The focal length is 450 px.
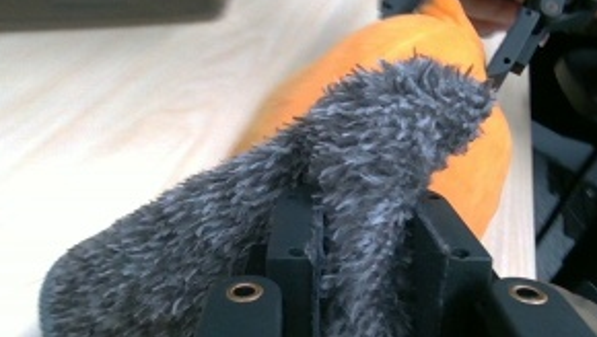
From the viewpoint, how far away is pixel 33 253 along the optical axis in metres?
0.20

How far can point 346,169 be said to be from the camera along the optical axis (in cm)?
9.6

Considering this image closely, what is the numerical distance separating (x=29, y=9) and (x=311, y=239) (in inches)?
11.43

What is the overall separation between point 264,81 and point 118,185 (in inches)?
5.30

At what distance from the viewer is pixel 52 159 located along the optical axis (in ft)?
0.78

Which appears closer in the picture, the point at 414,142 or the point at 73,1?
the point at 414,142

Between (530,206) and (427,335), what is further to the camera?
(530,206)

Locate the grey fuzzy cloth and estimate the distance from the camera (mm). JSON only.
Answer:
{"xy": [336, 169], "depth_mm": 97}

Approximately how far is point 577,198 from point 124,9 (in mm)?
1488

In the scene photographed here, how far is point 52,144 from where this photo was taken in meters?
0.24

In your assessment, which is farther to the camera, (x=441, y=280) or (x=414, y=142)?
(x=414, y=142)

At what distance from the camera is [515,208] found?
0.30m

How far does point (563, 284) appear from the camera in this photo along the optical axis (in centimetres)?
52.9

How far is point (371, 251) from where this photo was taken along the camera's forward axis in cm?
8.6

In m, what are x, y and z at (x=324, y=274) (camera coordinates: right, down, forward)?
(0.005, 0.021, 0.088)

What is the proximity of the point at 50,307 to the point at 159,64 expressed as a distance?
0.21 meters

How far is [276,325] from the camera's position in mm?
62

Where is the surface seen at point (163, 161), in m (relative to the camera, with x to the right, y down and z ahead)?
(-0.075, -0.004, 0.255)
